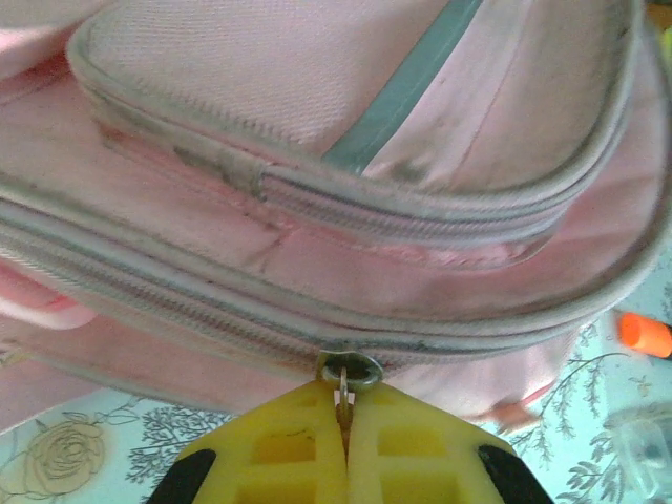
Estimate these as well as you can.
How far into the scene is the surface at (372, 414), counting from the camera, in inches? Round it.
~3 in
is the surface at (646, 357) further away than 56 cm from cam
No
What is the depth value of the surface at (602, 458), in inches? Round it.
~10 in
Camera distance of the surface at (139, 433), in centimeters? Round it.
~17 cm
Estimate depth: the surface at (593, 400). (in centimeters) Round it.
~27 cm
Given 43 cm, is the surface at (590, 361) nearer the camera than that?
Yes
